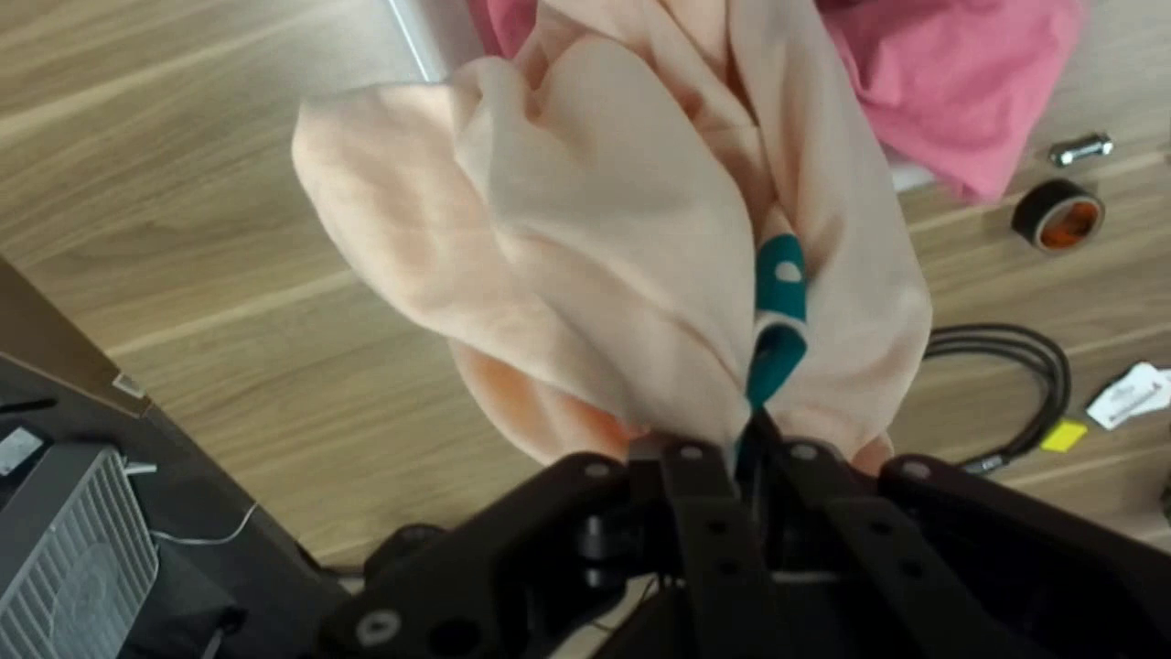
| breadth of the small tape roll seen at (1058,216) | 55 mm |
